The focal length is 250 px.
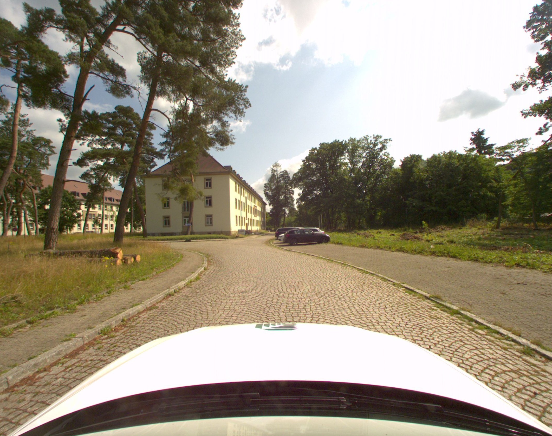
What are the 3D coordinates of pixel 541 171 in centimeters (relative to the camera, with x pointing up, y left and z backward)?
(621, -3584, -3487)

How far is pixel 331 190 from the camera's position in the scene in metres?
71.0

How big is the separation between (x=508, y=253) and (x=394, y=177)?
2376 inches

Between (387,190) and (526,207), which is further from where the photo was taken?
(387,190)

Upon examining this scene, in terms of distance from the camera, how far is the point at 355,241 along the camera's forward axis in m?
20.9

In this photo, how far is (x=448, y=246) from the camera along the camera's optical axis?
12.8 meters

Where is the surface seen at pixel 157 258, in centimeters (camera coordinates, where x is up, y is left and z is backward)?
(-171, 505, -1058)

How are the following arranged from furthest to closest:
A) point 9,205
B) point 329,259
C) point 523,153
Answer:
point 9,205, point 523,153, point 329,259

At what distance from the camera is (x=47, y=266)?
646cm

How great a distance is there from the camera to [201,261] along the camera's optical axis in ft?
38.3

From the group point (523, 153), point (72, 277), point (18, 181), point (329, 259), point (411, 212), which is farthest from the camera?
point (411, 212)

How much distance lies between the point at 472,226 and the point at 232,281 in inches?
1838

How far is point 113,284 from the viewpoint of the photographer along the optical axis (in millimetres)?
6237

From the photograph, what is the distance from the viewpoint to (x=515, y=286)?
6.06 m

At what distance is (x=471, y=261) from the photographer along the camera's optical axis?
998cm

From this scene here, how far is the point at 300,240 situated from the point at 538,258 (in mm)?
15486

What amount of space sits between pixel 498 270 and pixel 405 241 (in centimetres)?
773

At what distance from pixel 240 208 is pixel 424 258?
48.4 m

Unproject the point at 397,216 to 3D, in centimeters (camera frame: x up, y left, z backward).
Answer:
(31, -3314, -6974)

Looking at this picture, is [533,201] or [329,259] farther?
[533,201]

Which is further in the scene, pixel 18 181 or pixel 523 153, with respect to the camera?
pixel 18 181

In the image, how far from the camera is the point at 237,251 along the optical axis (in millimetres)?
17017

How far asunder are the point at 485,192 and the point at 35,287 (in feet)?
209
